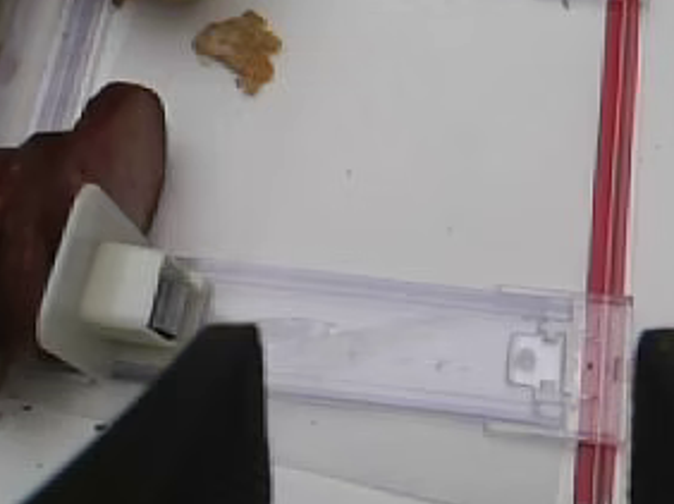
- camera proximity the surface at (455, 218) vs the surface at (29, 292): the surface at (29, 292)
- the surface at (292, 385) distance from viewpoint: 0.318 meters
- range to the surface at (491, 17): 0.344 meters
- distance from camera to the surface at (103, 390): 0.327 meters
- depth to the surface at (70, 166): 0.287 meters
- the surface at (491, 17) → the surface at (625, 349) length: 0.106 meters
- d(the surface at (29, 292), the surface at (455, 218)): 0.114 meters
